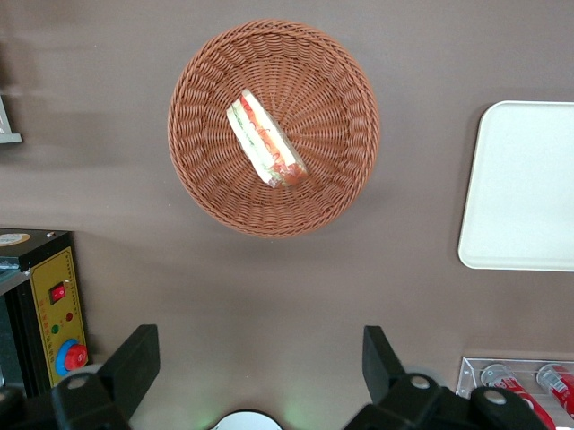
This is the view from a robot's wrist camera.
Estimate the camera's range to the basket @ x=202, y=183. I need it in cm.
52.2

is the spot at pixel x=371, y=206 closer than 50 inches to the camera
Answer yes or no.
yes

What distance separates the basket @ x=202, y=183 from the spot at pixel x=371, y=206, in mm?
268

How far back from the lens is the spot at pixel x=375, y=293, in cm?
60.3

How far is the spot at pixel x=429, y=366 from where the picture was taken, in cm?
64.3

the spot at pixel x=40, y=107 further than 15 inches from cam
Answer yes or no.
yes

